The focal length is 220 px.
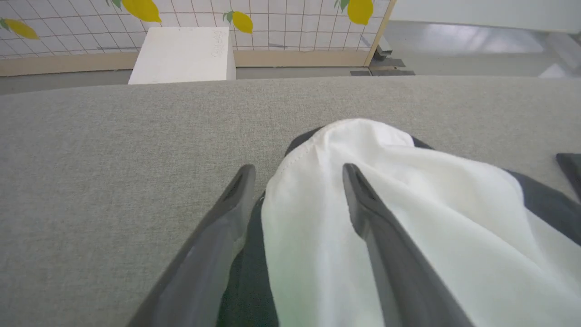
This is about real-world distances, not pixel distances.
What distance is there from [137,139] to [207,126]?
0.154 ft

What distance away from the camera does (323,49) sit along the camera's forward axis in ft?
2.29

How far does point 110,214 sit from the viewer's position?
0.412 ft

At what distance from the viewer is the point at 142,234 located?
0.400ft

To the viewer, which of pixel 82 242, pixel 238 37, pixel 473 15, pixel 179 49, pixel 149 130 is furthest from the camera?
pixel 473 15

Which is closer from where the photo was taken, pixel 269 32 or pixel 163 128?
pixel 163 128

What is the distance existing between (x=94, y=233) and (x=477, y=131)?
283 millimetres

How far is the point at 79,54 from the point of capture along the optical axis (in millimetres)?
599

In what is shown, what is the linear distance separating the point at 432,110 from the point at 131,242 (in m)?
0.24

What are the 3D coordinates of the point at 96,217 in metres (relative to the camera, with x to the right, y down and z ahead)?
(-0.111, 0.035, 0.124)

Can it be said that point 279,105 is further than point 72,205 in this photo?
Yes

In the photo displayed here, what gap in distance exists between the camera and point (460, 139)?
17.9cm

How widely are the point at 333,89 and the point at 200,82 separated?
0.372 feet

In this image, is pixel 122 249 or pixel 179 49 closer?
pixel 122 249

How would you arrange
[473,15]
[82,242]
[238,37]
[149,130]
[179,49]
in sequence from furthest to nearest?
[473,15] > [238,37] > [179,49] > [149,130] > [82,242]

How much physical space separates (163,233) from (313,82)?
15.9cm

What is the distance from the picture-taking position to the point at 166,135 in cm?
15.5

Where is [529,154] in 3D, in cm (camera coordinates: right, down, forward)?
(20.2, -0.1, 18.0)

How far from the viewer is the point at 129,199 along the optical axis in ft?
0.43

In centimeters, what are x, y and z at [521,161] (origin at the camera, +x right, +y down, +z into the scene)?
(19.0, 0.5, 17.5)

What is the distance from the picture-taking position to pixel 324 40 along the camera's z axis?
677mm

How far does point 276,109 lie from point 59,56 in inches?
31.44

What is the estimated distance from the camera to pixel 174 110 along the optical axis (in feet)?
0.55
